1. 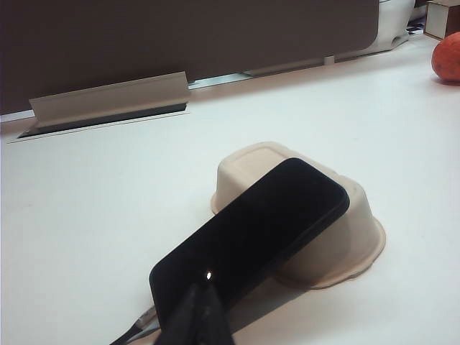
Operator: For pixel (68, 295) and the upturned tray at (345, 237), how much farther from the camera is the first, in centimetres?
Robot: 4.2 centimeters
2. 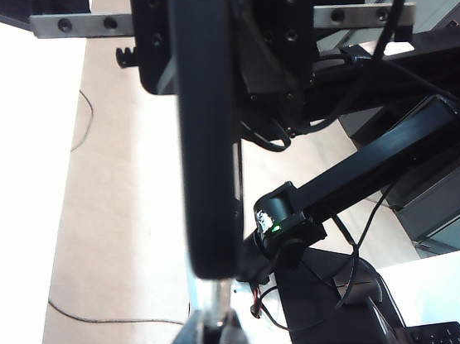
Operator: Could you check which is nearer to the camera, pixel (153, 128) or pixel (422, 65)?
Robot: Pixel (422, 65)
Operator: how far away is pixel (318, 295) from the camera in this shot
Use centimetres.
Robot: 58.4 centimeters
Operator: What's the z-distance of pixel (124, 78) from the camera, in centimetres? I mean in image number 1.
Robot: 75.3 centimeters
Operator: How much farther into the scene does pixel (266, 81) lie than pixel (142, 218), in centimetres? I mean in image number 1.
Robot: 35.2 centimeters
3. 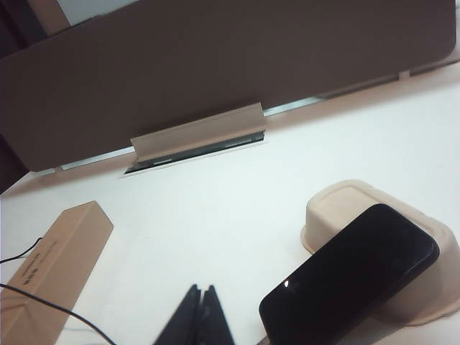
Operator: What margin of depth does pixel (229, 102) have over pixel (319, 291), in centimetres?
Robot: 52.2 centimeters
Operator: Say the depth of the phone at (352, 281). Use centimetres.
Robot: 28.2 centimeters
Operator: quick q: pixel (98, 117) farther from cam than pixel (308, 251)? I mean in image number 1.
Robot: Yes
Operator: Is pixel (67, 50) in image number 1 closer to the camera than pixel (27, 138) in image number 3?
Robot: Yes
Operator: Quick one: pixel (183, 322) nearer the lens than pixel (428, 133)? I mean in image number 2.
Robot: No
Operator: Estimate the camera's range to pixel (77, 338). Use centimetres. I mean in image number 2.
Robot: 108.4 centimeters
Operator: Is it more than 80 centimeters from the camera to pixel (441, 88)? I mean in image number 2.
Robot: No
